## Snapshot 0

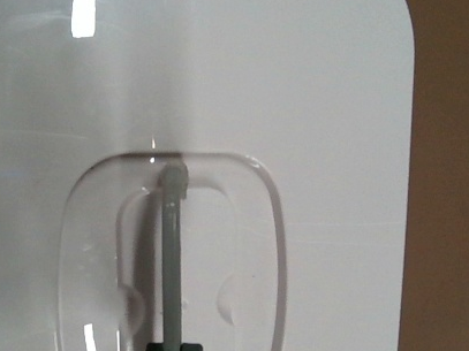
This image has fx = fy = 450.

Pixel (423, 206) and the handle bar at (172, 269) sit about 14.3 in from each other.
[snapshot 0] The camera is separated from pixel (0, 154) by 6.6 in.
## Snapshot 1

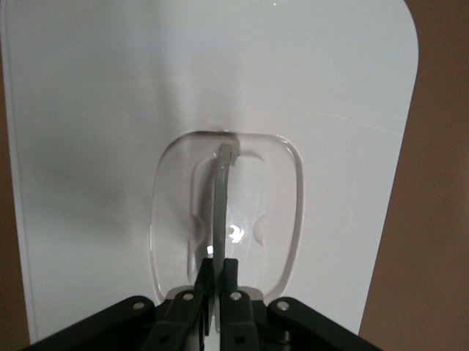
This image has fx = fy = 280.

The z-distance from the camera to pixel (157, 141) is 6.4 in.
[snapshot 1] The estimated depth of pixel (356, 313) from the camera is 9.0 in.
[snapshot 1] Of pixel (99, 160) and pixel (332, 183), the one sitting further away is pixel (332, 183).
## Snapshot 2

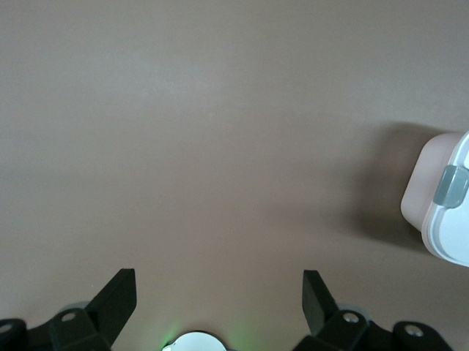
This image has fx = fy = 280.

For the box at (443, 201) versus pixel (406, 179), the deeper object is pixel (406, 179).
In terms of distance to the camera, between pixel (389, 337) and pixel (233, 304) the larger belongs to pixel (233, 304).
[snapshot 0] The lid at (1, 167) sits 6.6 in from the camera.
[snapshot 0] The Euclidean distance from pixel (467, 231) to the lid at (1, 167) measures 18.1 in.
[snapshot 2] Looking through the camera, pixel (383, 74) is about 21.7 in away.
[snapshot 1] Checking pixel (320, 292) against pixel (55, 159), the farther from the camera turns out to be pixel (320, 292).
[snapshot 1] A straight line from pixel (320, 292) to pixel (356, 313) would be 1.7 in long.
